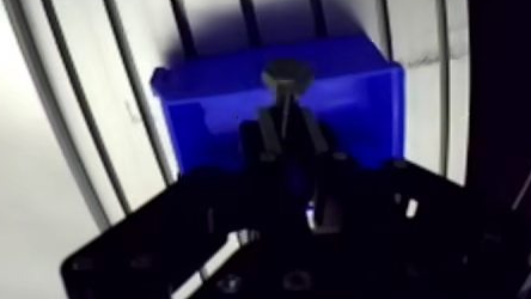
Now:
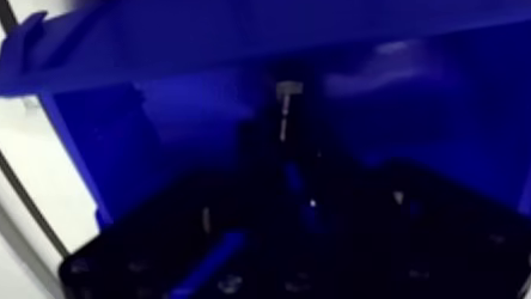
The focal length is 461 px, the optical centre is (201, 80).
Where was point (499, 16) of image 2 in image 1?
[365, 73]
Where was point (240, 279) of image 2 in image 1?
on the gripper
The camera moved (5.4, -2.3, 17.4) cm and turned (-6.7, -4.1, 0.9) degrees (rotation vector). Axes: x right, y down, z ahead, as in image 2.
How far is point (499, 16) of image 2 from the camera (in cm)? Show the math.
In image 1: (365, 73)
Lens distortion: too large to triangulate
Depth by eye ≈ 8.3 cm
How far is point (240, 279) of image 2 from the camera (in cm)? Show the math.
In image 1: it moves with the camera, so can't triangulate
Depth by eye ≈ 9.0 cm
